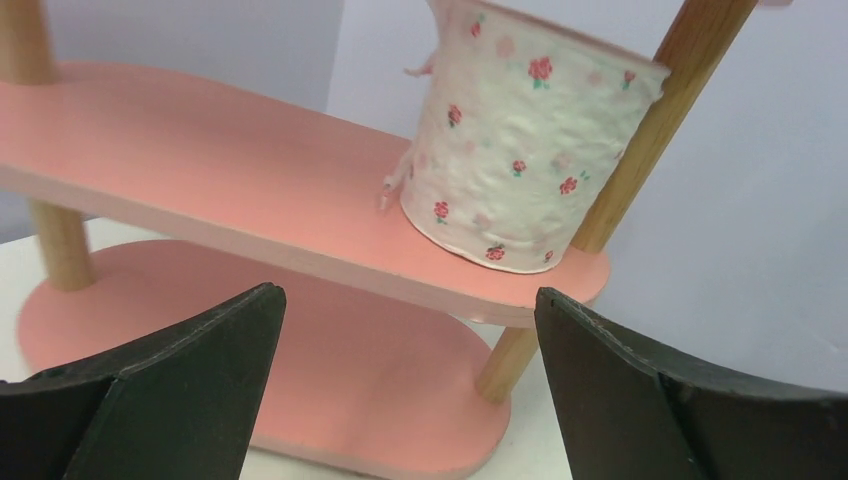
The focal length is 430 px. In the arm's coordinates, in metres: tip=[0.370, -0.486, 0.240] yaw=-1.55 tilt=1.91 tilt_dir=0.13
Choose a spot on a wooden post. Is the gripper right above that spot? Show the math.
Wooden post: at (27, 67)
Where the gripper would land: (385, 356)
Gap right in the image ≈ -0.233 m
Gap up in the image ≈ 0.146 m
Image right, in the arm's axes = (cos(yaw), sin(yaw)) = (cos(-1.55), sin(-1.55)) = (0.021, -1.000)
Image up, in the arm's axes = (-sin(yaw), cos(yaw)) = (1.000, 0.021)
Move = gap right * image right + gap up * image up = -0.233 * (0.021, -1.000) + 0.146 * (1.000, 0.021) = (0.141, 0.236) m
New position = tip + move = (0.370, -0.486) + (0.141, 0.236) = (0.511, -0.250) m
Length of the move = sqrt(0.141^2 + 0.236^2) = 0.275 m
Lined up (within 0.02 m)? 0.275 >= 0.02, so no
